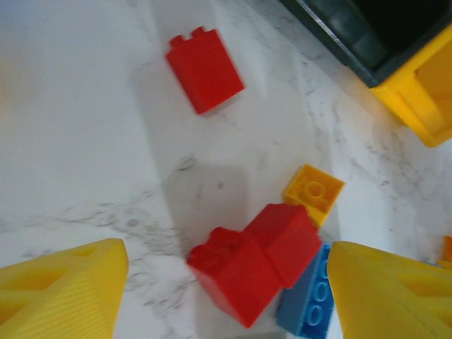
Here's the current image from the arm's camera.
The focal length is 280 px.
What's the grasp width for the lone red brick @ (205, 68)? 3 cm
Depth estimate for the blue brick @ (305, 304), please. 18 cm
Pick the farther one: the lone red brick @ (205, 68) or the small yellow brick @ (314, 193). The small yellow brick
